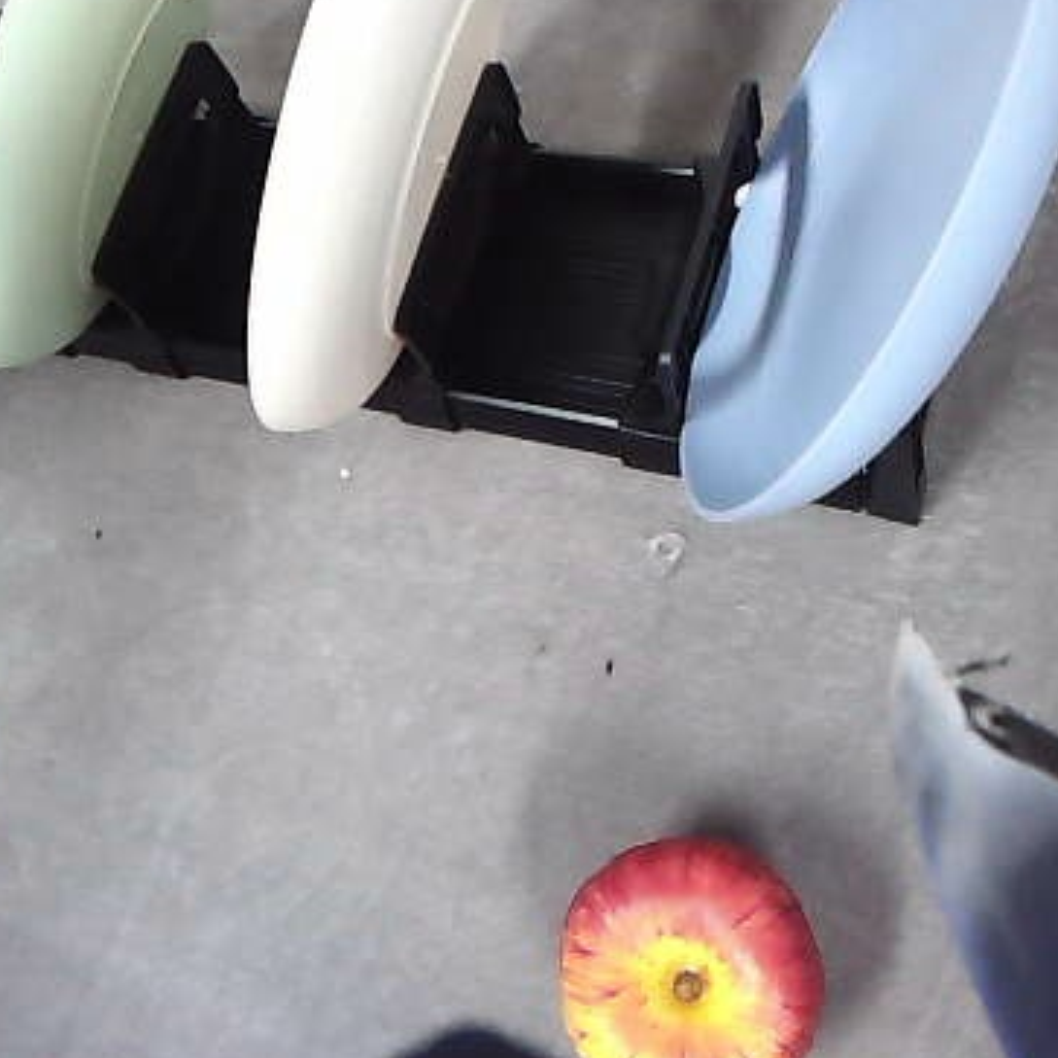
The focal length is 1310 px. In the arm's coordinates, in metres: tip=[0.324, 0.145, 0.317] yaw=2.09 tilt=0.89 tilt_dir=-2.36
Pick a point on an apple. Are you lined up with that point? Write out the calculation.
Apple: pixel (692, 969)
Spot straight below the gripper: (723, 963)
Error right in the image ≈ -0.009 m
Error up in the image ≈ -0.001 m
Image right, in the arm's axes = (cos(yaw), sin(yaw)) = (cos(2.09), sin(2.09)) = (-0.496, 0.868)
Image up, in the arm's axes = (-sin(yaw), cos(yaw)) = (-0.868, -0.496)
Move = error right * image right + error up * image up = -0.009 * (-0.496, 0.868) + (-0.001) * (-0.868, -0.496) = (0.005, -0.007) m
Goal = tip + move = (0.324, 0.145) + (0.005, -0.007) = (0.329, 0.138) m
Distance to move = sqrt(0.005^2 + (-0.007)^2) = 0.009 m
Lined up (within 0.02 m)? 0.009 < 0.02, so yes
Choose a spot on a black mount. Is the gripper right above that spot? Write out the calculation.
Black mount: pixel (561, 284)
Spot straight below the gripper: (723, 963)
Error right in the image ≈ -0.044 m
Error up in the image ≈ 0.240 m
Image right, in the arm's axes = (cos(yaw), sin(yaw)) = (cos(2.09), sin(2.09)) = (-0.496, 0.868)
Image up, in the arm's axes = (-sin(yaw), cos(yaw)) = (-0.868, -0.496)
Move = error right * image right + error up * image up = -0.044 * (-0.496, 0.868) + 0.240 * (-0.868, -0.496) = (-0.186, -0.157) m
Goal = tip + move = (0.324, 0.145) + (-0.186, -0.157) = (0.138, -0.012) m
Distance to move = sqrt((-0.186)^2 + (-0.157)^2) = 0.243 m
Lined up (within 0.02 m)? 0.243 >= 0.02, so no
